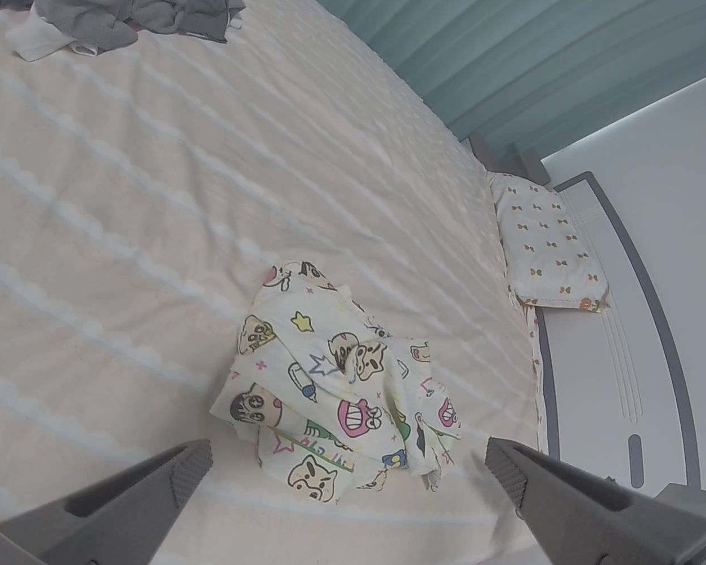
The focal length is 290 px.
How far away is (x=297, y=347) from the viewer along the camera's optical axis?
9.20 inches

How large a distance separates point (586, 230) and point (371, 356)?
1.268m

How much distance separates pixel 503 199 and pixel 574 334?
1.922 feet

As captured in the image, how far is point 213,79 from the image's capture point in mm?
364

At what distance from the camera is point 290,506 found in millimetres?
229

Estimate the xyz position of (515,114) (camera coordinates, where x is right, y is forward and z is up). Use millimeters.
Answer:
(877, 1342, 918)

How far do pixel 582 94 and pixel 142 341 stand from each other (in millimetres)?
1941

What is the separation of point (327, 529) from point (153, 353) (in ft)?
0.805

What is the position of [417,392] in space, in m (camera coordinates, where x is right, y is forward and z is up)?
(0.077, 0.328, -0.130)

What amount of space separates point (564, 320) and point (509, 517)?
29.63 inches

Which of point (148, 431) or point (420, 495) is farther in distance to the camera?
point (420, 495)

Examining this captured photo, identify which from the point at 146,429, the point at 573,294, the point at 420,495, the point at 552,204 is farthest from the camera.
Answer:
the point at 552,204

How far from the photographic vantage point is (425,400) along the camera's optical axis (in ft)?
1.147

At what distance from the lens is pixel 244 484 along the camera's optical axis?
0.212 m

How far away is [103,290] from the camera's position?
0.640 feet

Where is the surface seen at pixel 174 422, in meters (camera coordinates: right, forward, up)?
(-0.145, 0.197, -0.112)

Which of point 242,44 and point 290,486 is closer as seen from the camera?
point 290,486

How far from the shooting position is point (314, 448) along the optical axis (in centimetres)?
23.5

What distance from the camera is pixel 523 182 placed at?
1.134m

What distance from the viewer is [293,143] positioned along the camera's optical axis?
1.389 ft

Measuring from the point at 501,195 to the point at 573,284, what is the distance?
1.494 feet

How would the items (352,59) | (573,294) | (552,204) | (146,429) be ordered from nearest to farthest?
(146,429), (352,59), (573,294), (552,204)

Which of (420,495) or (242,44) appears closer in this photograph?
(420,495)
